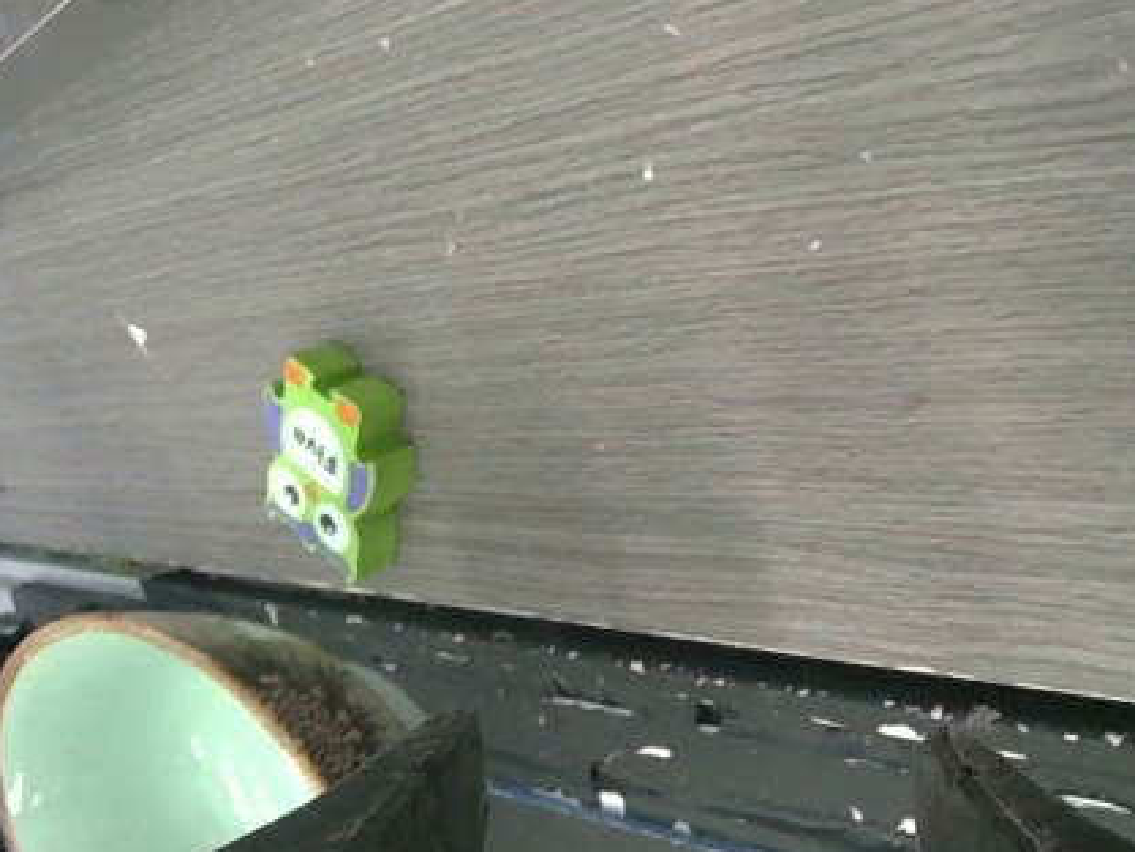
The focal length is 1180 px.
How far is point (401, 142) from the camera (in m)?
0.33
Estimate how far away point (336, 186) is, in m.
0.35
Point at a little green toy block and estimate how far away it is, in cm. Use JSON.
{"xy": [338, 442], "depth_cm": 37.4}
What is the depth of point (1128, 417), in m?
0.24
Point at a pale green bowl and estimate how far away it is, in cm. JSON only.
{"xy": [178, 722], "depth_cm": 26.4}
